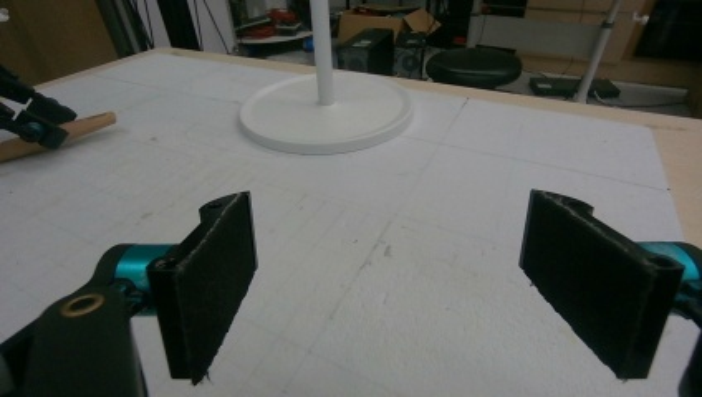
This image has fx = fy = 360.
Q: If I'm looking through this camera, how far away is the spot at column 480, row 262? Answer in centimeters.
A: 24.5 centimeters
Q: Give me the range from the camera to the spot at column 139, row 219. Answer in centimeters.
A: 29.2 centimeters
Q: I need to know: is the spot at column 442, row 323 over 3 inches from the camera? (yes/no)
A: yes
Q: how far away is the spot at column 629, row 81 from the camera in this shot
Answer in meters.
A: 2.115 meters
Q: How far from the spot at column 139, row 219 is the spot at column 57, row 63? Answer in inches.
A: 73.6 inches
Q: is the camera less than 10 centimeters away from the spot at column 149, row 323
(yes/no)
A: no
